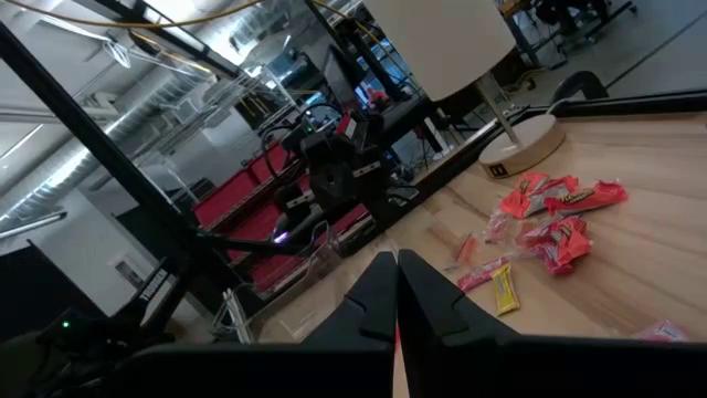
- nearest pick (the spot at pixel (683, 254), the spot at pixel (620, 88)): the spot at pixel (683, 254)
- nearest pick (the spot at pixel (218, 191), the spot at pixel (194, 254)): the spot at pixel (194, 254)
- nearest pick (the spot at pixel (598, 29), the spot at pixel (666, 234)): the spot at pixel (666, 234)
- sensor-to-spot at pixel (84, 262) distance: 348 cm
